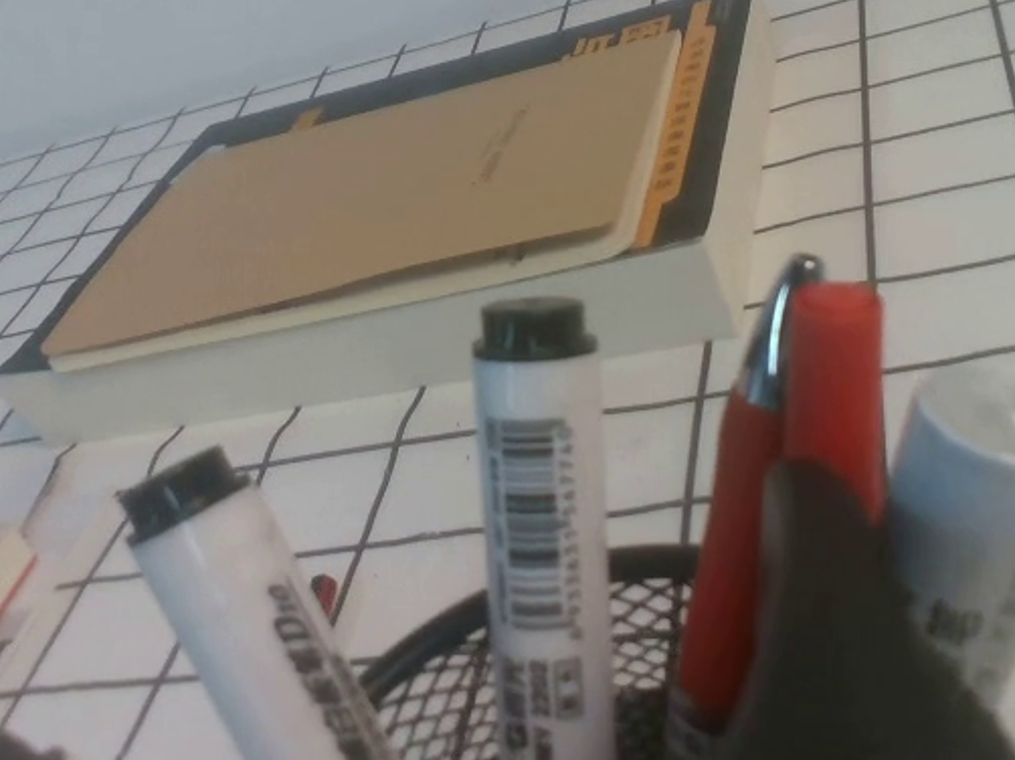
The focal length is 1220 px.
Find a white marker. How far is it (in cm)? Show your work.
Pixel: (534, 356)
Edge pixels: (488, 545), (605, 541)
Apparent span = sqrt((605 - 488)**2 + (545 - 541)**2) = 117 px
Actual span ~ 1.4 cm
Depth = focal length * actual span / apparent span = 1220 * 1.4 / 117 = 14.6 cm
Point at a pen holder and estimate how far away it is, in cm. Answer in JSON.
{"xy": [652, 585], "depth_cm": 16.4}
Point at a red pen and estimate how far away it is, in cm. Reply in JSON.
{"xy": [718, 643], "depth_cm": 13.9}
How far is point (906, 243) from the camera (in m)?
0.36
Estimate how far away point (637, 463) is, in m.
0.33
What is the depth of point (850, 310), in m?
0.12
